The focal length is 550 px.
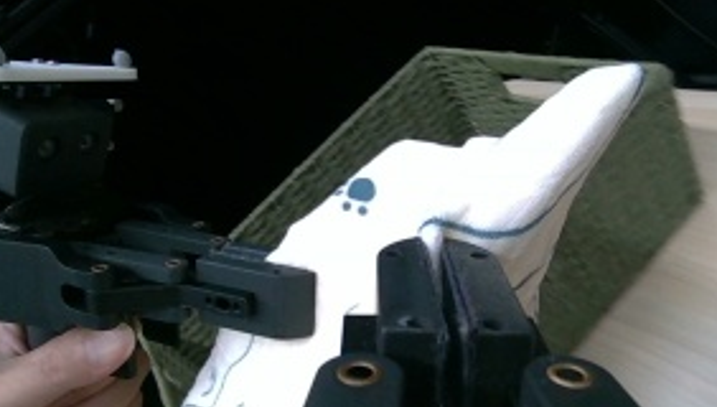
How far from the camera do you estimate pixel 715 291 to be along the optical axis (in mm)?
346

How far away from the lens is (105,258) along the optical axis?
189mm

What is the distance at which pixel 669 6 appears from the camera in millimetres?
1329

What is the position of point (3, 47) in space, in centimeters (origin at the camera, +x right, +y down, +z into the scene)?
(-53.2, -23.4, 86.0)

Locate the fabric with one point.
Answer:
(474,186)

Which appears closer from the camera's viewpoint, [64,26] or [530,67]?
[530,67]

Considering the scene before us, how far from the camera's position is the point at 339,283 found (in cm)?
17.7

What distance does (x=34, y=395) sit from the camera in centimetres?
19.5

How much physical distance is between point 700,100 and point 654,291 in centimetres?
20.4

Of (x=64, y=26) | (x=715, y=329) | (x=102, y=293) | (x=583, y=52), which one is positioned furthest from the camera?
(x=583, y=52)

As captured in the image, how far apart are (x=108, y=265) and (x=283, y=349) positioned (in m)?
0.063

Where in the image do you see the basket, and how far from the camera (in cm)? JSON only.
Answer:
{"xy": [634, 199], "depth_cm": 36.1}

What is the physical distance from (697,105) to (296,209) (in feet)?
1.203

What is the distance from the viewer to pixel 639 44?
4.676 ft

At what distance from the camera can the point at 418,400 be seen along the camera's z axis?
74 mm

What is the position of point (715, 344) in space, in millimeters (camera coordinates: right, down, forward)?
(217, 85, 321)

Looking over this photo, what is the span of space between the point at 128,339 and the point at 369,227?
9.3cm

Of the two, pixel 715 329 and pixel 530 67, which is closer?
pixel 715 329

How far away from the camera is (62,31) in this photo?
0.915 metres
